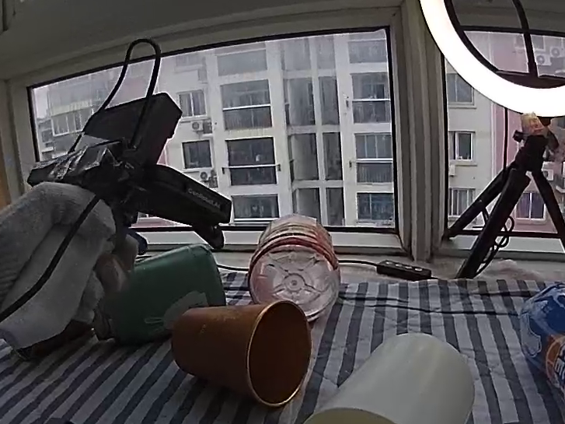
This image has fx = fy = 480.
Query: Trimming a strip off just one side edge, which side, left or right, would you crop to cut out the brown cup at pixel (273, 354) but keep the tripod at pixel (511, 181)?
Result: left
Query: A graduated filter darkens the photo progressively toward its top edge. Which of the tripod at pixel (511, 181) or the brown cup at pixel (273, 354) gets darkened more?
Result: the tripod
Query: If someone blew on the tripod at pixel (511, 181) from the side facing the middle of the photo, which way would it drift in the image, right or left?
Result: right
